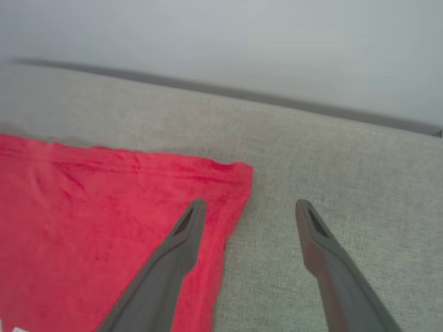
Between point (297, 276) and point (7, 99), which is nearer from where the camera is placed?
point (297, 276)

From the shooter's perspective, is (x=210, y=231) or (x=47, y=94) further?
(x=47, y=94)

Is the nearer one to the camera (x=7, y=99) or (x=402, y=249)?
(x=402, y=249)

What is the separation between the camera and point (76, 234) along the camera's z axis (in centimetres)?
19.3

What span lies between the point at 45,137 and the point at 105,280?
142 millimetres

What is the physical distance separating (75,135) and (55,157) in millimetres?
25

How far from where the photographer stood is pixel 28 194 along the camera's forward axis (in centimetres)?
21.0

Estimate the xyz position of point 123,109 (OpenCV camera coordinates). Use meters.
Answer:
(-0.092, -0.053, 0.228)

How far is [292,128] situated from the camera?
20.0 centimetres

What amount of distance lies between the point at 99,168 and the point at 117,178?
0.065ft

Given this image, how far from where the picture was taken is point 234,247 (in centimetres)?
17.5

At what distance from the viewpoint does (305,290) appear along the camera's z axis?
159mm

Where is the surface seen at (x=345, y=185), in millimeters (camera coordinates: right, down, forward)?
(100, 16, 177)

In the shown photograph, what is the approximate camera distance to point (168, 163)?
0.202m

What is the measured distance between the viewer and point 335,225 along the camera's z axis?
16.9 centimetres

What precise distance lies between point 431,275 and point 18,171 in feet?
1.147

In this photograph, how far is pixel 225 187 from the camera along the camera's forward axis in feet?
0.622
